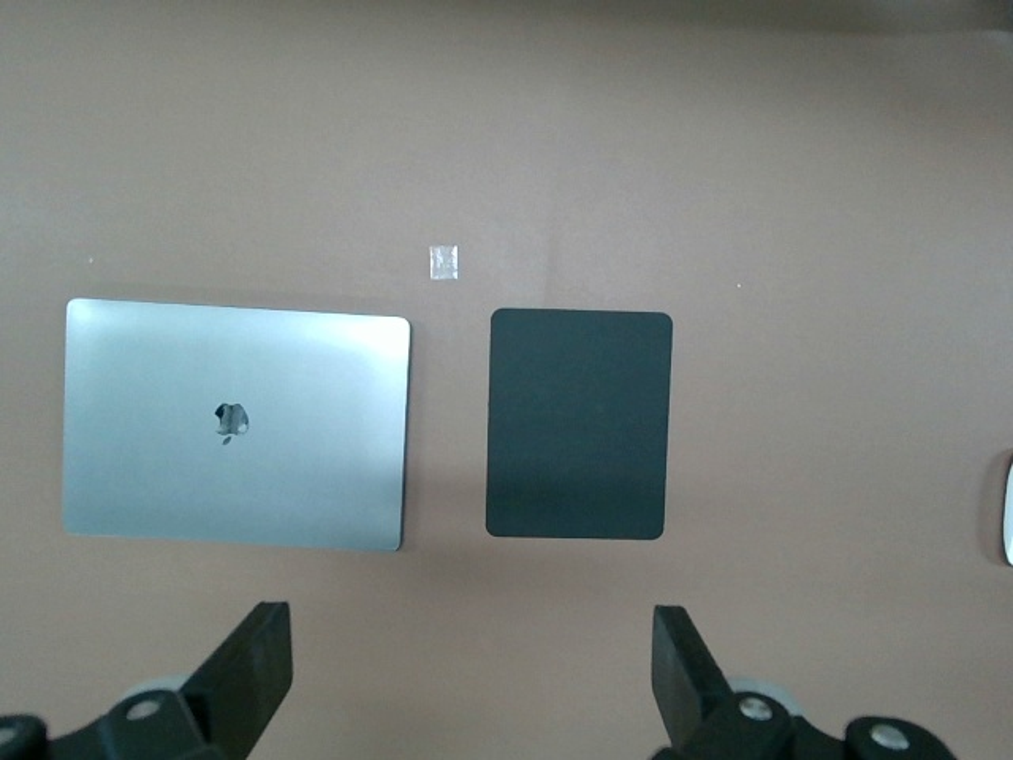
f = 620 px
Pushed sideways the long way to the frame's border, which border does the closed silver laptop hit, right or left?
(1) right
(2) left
1
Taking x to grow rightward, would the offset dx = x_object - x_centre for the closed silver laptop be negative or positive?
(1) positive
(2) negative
2
